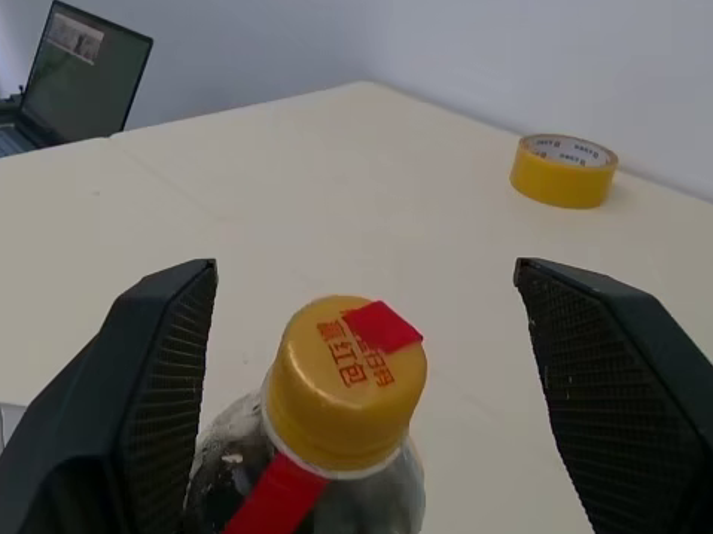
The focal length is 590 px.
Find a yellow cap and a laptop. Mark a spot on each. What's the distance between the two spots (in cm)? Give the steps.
Yellow cap: pixel (341, 399), depth ≈ 10.1 cm
Laptop: pixel (91, 61), depth ≈ 89.2 cm
Difference across the image ≈ 42.9 cm
Depth difference = 89.2 − 10.1 = 79.1 cm
Total distance = √(difference across the image² + depth difference²) = √(42.9² + 79.1²) = 90.0 cm
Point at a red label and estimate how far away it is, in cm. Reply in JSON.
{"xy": [286, 493], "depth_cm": 11.4}
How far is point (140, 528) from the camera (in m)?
0.065
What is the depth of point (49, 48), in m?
0.916
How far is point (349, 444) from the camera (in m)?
0.105
